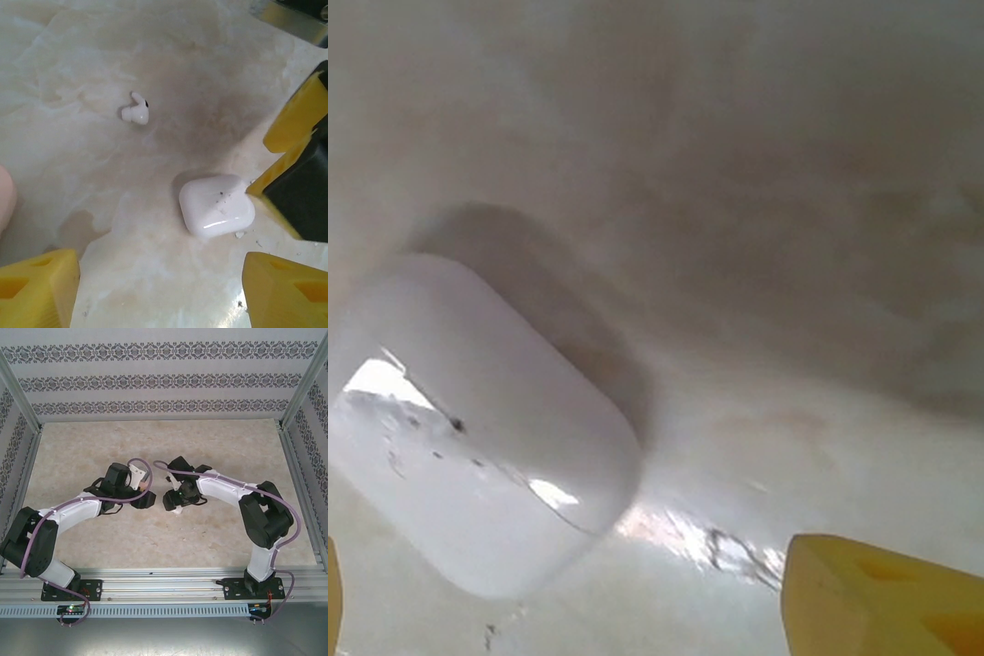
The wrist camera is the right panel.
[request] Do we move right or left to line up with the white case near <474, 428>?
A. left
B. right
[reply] A
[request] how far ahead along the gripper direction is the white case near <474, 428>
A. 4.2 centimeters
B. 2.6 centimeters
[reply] B
